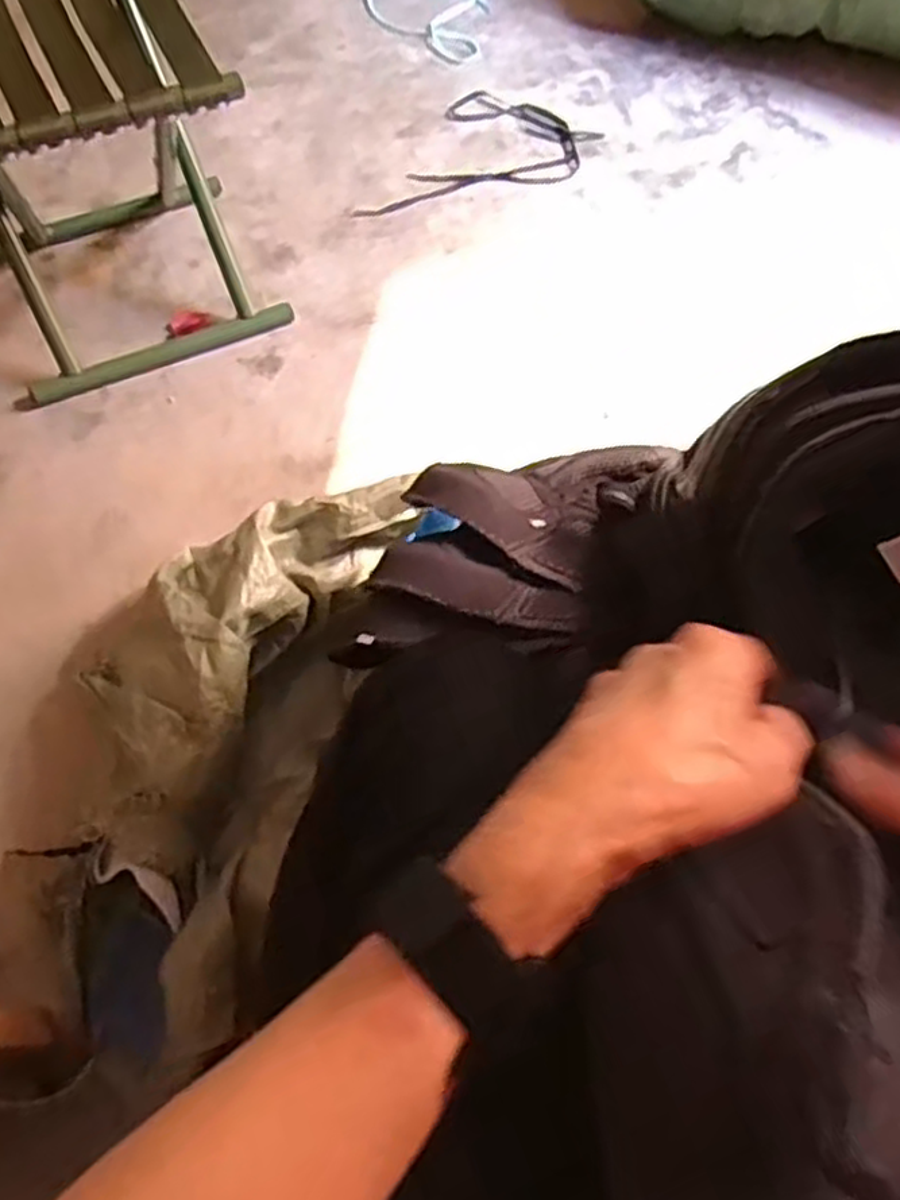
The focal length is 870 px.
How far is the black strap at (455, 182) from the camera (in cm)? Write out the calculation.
Edges: (352, 212), (578, 169)
Real span ≈ 31.4 cm
Apparent span = √((578 − 352)² + (212 − 169)²) = 230 px
Depth = focal length × real span / apparent span = 870 × 31.4 / 230 = 118.8 cm
